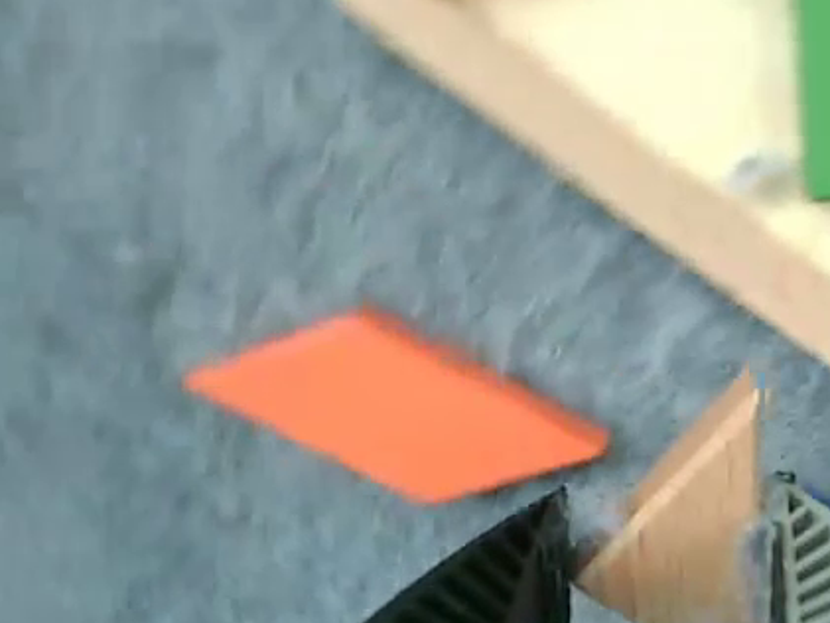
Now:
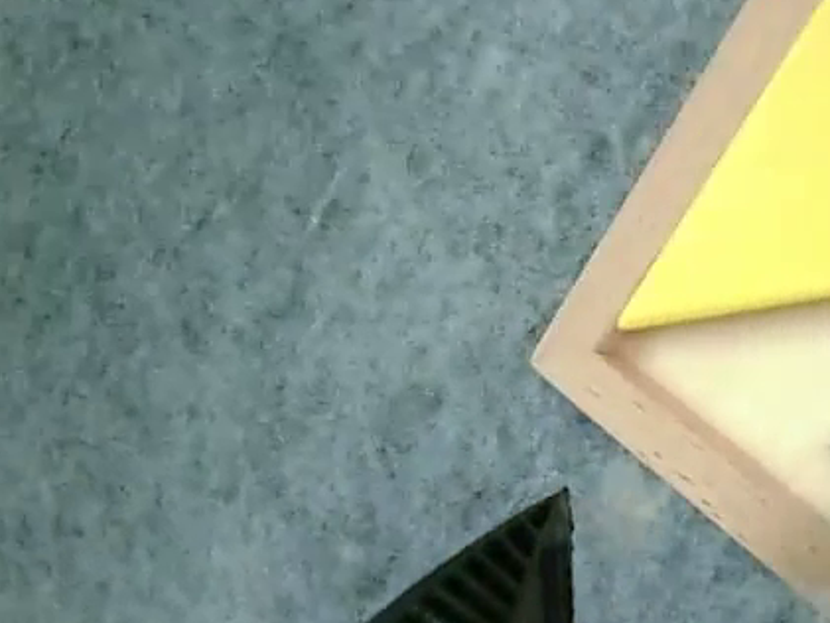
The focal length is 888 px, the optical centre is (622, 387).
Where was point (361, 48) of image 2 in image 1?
out of view
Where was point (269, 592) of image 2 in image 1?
[25, 307]
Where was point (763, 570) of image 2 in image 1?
[596, 212]
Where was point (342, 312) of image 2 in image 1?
out of view
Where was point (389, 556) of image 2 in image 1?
[173, 248]
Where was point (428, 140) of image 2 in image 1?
out of view
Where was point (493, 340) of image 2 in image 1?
out of view
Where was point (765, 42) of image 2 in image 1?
out of view
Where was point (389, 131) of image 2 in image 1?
out of view
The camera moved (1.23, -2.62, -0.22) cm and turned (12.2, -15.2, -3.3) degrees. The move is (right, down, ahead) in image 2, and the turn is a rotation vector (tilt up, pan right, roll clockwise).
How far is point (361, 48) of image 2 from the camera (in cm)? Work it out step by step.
Same point in image 1: out of view, so can't triangulate
Depth by eye ~ 16.9 cm
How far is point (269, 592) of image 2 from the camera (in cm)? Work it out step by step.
Same point in image 1: (25, 307)
Lens distortion: small
With the camera's turn undone = (25, 307) rotated by (-12.2, 15.2, 3.3) degrees = (321, 472)
Parallax in y = 472 - 592 = -120 px
Pixels from centre = 472 - 387 = 85 px
Depth = (focal length * move down - pixels from centre * move ahead) / parallax = (888 * (-2.62) - 85 * (-0.22)) / (-120) = (-2326.56 - (-18.7)) / (-120) = -2307.86 / (-120) = 19.2 cm
